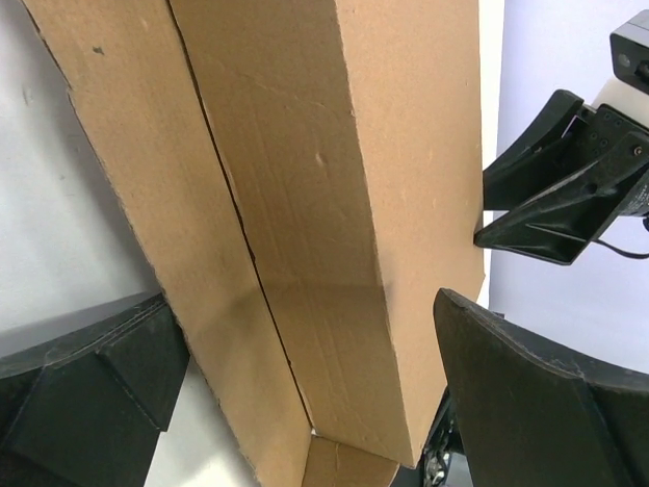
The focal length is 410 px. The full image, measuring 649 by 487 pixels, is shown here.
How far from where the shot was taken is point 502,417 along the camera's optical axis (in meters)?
0.089

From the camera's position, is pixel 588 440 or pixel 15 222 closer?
pixel 588 440

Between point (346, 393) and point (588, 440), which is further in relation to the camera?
point (346, 393)

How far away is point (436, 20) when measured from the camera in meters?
0.183

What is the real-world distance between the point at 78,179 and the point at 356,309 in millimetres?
106

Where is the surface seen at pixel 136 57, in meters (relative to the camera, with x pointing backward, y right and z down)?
(-0.118, -0.055, -0.054)

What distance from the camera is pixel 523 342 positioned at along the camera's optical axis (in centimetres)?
9.1

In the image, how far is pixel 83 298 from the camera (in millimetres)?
121

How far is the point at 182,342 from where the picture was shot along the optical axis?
5.34 inches

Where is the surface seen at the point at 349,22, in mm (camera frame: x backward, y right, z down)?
(-116, 7, -63)

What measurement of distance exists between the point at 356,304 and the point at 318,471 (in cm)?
11.6

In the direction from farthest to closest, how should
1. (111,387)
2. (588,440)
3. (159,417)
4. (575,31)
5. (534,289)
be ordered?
(534,289), (575,31), (159,417), (111,387), (588,440)

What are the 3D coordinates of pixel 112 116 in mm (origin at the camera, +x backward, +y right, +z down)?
(-112, -58, -35)

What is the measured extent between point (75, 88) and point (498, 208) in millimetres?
318

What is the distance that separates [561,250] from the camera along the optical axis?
0.987ft

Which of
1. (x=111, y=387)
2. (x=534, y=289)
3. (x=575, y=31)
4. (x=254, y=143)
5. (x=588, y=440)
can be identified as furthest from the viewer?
(x=534, y=289)

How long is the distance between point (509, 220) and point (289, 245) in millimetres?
189

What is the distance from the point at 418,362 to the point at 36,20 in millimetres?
188

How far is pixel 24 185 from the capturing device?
0.349 feet

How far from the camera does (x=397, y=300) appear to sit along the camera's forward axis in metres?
0.168

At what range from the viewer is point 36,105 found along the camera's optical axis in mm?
107

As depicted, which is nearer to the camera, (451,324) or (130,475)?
(130,475)
